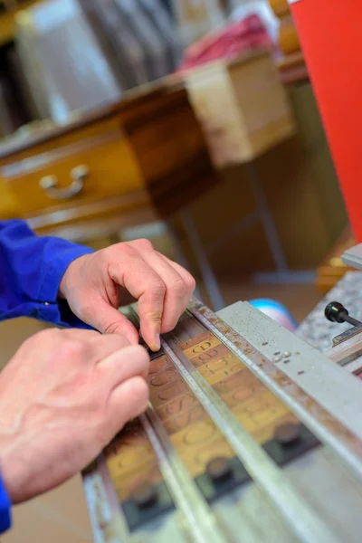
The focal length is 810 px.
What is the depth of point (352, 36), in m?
0.830
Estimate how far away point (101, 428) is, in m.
0.606
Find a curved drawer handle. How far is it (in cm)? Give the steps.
Location: (71, 189)
Opposite edges: (45, 191), (89, 174)
Size in pixels = √((89 − 45)² + (191 − 174)²) = 47 px
True size ≈ 9.0 cm
Distance = focal length × true size ÷ size in pixels = 810 × 9.0 ÷ 47 = 155.1 cm
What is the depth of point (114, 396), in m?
0.615
